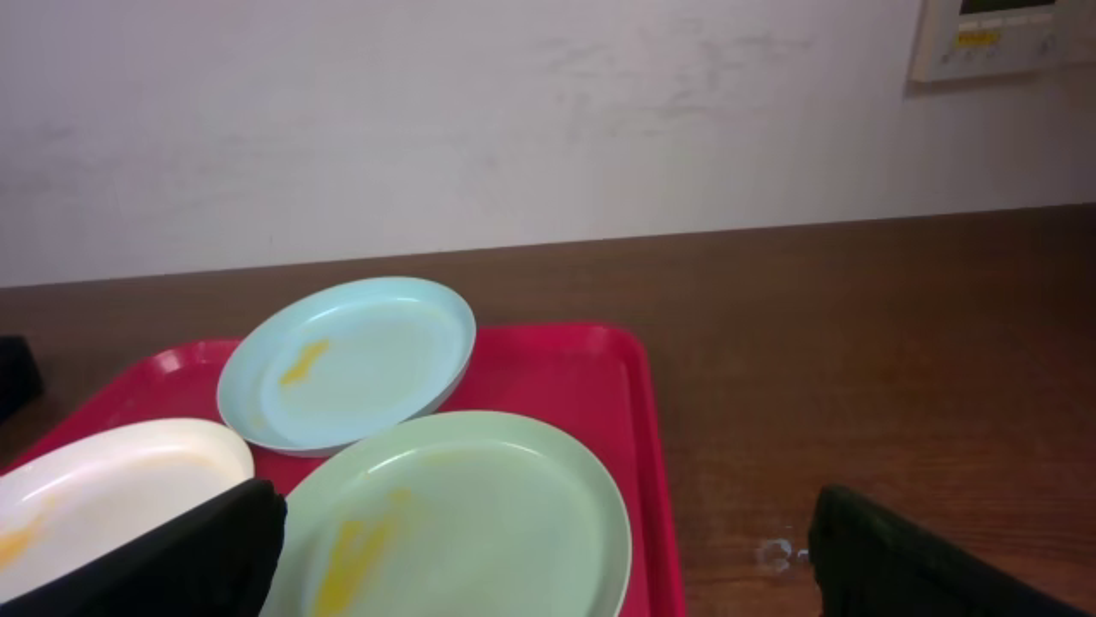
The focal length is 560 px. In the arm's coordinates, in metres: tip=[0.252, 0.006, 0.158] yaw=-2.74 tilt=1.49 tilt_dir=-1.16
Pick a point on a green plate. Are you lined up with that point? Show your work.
Green plate: pixel (449, 513)
Going straight down, the gripper lands: below the picture
Gap right in the picture ≈ -0.069 m
Gap up in the picture ≈ 0.142 m
Picture right, in the arm's axes = (cos(yaw), sin(yaw)) = (cos(-2.74), sin(-2.74)) = (-0.920, -0.391)
Picture up, in the arm's axes = (-sin(yaw), cos(yaw)) = (0.391, -0.920)
Move = gap right · picture right + gap up · picture up = -0.069 · (-0.920, -0.391) + 0.142 · (0.391, -0.920) = (0.119, -0.104) m
Target = tip + move = (0.252, 0.006) + (0.119, -0.104) = (0.371, -0.098) m
Length of the move = √(0.119² + (-0.104)²) = 0.158 m
Lined up (within 0.02 m)? 0.158 ≥ 0.02, so no
